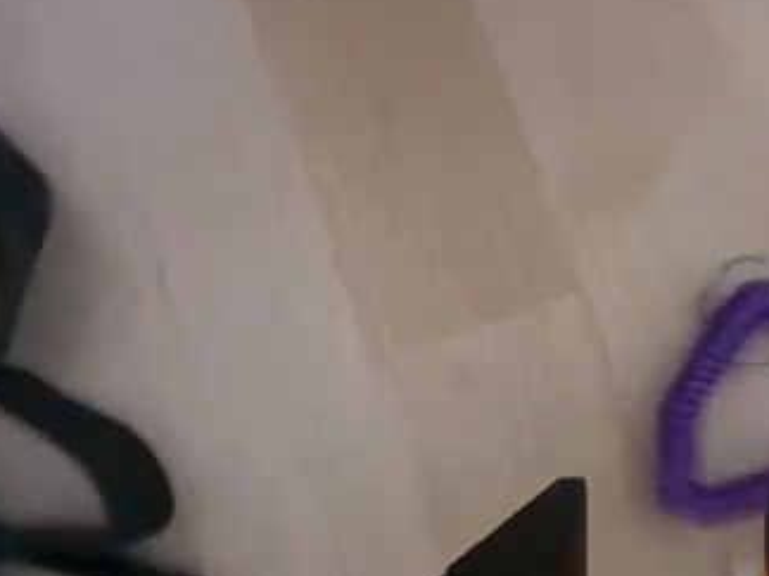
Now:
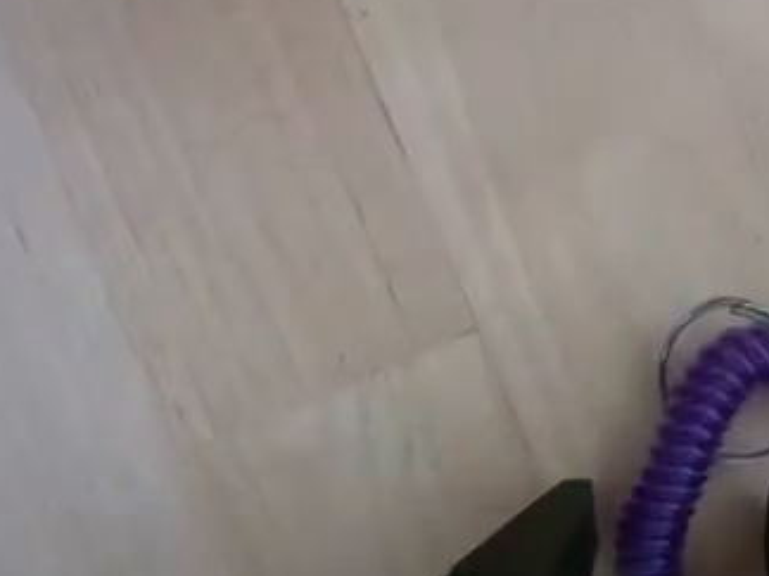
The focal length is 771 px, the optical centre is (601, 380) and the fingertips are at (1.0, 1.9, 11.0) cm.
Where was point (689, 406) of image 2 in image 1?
[713, 335]
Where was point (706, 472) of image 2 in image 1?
[722, 374]
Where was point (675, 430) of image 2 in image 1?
[702, 350]
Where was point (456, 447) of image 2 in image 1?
[561, 366]
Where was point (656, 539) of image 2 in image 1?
[684, 417]
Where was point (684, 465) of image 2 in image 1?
[707, 371]
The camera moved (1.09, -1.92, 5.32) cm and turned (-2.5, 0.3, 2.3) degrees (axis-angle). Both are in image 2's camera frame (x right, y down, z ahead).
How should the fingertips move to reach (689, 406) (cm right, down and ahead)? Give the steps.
Match in image 1: (713, 335)
Lens distortion: small
Corrected for the turn = (713, 335) rotated by (2.5, -0.3, -2.3) degrees = (707, 297)
Shift in y = 297 − 406 = -109 px
Pixels from centre = 297 − 380 = -83 px
Depth = (focal length × move down − pixels from centre × move ahead) ÷ shift = (771 × (-1.92) − (-83) × 5.32) ÷ (-109) = (-1480.32 − (-441.56)) ÷ (-109) = -1038.76 ÷ (-109) = 9.5 cm
Right of the camera = (x − centre x) × depth ÷ focal length = (689 − 601) × 9.5 ÷ 771 = 1.1 cm
Down from the camera = (y − centre y) × depth ÷ focal length = (406 − 380) × 9.5 ÷ 771 = 0.3 cm
From the fingertips = (right, down, depth) − fingertips = (1.1, 0.3, 9.5) − (1.0, 1.9, 11.0) = (0.1, -1.6, -1.5) cm
Would closing now pinch that exact spot? no
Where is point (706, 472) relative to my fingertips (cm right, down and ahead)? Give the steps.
Match in image 1: (722, 374)
Lens distortion: small
Corrected for the turn = (722, 374) rotated by (2.5, -0.3, -2.3) degrees = (717, 336)
Shift in y = 336 − 472 = -136 px
Pixels from centre = 336 − 380 = -44 px
Depth = (focal length × move down − pixels from centre × move ahead) ÷ shift = (771 × (-1.92) − (-44) × 5.32) ÷ (-136) = (-1480.32 − (-234.08)) ÷ (-136) = -1246.24 ÷ (-136) = 9.2 cm
Right of the camera = (x − centre x) × depth ÷ focal length = (706 − 601) × 9.2 ÷ 771 = 1.3 cm
Down from the camera = (y − centre y) × depth ÷ focal length = (472 − 380) × 9.2 ÷ 771 = 1.1 cm
From the fingertips = (right, down, depth) − fingertips = (1.3, 1.1, 9.2) − (1.0, 1.9, 11.0) = (0.3, -0.8, -1.8) cm
Would closing now pinch that exact spot? maybe
